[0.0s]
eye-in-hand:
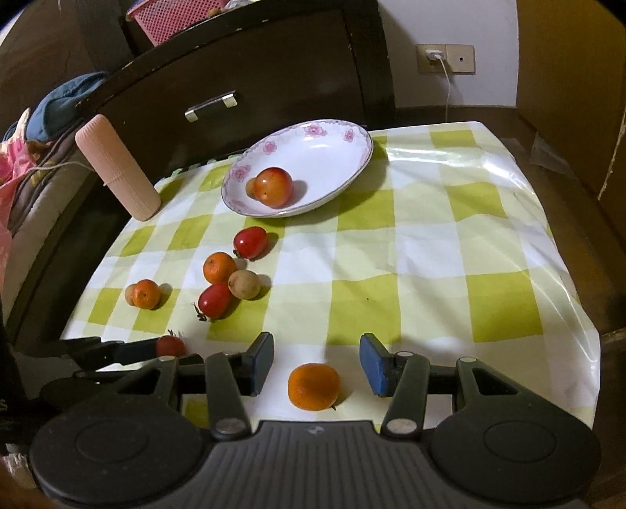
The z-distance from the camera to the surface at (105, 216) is 47.7 cm.
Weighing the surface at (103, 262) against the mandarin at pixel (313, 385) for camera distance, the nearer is the mandarin at pixel (313, 385).
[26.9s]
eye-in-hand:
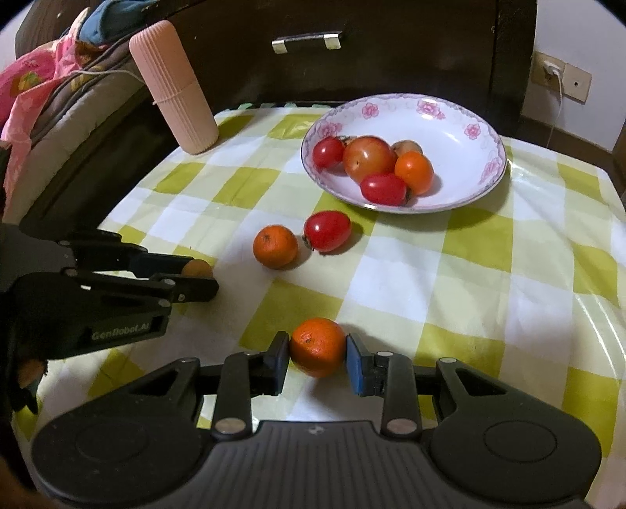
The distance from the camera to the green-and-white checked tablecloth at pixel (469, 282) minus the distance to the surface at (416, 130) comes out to -8.7 cm.
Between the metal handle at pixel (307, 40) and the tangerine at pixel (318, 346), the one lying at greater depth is the metal handle.
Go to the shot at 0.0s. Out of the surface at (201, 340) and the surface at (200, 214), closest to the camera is the surface at (201, 340).
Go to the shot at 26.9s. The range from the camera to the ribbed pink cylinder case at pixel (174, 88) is 26.4 cm.
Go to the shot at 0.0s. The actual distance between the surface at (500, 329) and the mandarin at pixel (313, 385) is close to 13.9 cm.
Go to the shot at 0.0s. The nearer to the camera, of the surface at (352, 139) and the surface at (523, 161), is the surface at (352, 139).
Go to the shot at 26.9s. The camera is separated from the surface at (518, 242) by 18.9 cm.
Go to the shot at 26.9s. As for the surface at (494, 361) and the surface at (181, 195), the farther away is the surface at (181, 195).
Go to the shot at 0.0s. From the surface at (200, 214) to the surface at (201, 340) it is 19.5 cm.
